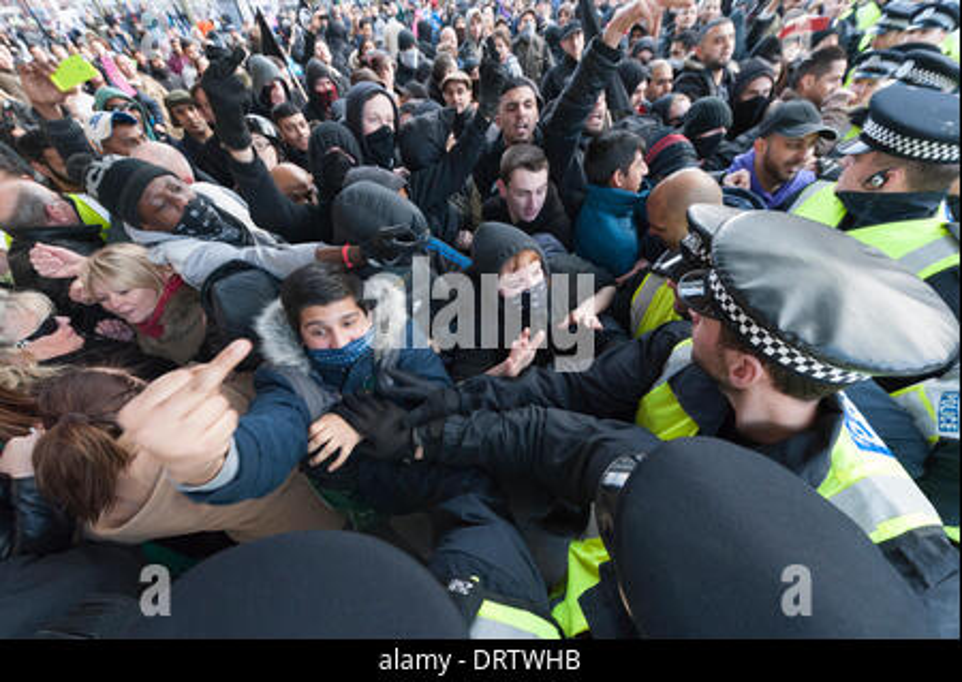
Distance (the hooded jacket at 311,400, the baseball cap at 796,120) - 56 inches
